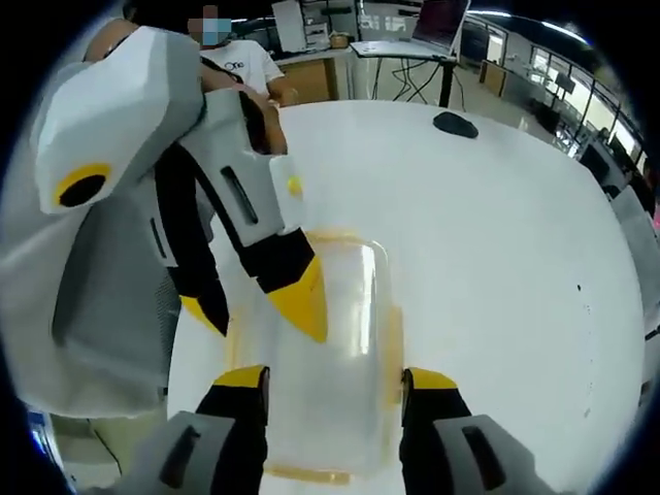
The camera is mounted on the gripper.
What is the true 3D distance from the white tabletop @ (495,226) to point (345,216)?
[A] 213 mm
[B] 388 mm

[A] 213 mm

Which is nearer to us in this shot, point (345,216) or point (255,102)?
[A] point (255,102)
[B] point (345,216)

[A] point (255,102)

What's the distance to point (372,305) from the camera position?
[A] 213 mm
[B] 126 mm

[A] 213 mm

Quick one: the dark mouse @ (456,126) nearer the lens than the white tabletop @ (495,226)?
[A] No
[B] Yes

[A] No

the depth at point (358,406)?
[A] 169 mm
[B] 291 mm

[A] 169 mm

closer one? point (160,285) / point (357,434)
[A] point (357,434)
[B] point (160,285)

[A] point (357,434)

Estimate the camera's range to point (468,100).
[A] 895 mm
[B] 1916 mm

[B] 1916 mm

